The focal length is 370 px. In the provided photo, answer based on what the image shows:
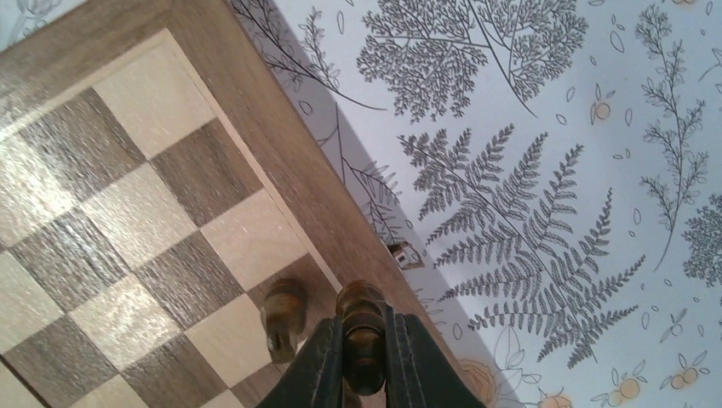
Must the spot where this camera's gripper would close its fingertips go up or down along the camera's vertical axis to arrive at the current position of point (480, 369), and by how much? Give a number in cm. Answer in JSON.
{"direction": "down", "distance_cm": 5.1}

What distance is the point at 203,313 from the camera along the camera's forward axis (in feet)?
0.471

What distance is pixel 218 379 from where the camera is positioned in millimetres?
148

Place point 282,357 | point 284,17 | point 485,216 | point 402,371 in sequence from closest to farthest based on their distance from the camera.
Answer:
point 402,371, point 282,357, point 284,17, point 485,216

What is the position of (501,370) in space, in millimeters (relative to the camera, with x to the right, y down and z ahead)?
(74, 86, 192)

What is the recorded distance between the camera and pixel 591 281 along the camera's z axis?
0.189 m

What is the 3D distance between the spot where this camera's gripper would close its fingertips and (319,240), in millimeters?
56

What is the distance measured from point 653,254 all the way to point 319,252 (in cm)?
17.7

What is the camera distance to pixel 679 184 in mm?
186

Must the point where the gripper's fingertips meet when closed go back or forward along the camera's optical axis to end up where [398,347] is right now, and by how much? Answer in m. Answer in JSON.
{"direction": "back", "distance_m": 0.024}

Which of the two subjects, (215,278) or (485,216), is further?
(485,216)

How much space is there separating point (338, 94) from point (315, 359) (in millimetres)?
120

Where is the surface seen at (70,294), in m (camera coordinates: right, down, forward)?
(-0.110, 0.033, 0.136)

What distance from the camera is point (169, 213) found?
0.136m

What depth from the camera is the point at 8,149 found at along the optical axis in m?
0.126

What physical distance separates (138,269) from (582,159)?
0.203 meters

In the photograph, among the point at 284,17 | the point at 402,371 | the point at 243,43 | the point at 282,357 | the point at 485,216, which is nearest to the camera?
the point at 402,371

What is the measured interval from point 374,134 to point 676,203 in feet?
0.532

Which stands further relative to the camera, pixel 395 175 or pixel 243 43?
pixel 395 175

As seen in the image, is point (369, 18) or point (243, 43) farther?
point (369, 18)

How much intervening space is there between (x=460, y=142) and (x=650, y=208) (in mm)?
109

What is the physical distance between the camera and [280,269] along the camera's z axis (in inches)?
5.69

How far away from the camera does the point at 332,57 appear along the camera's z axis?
15.7cm

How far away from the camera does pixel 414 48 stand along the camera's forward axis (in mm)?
160

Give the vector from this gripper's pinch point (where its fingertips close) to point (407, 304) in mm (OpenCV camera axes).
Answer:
(17, 7, 58)

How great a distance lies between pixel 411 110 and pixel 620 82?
10.3cm

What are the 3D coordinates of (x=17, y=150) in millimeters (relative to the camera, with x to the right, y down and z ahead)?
(-120, -20, 126)
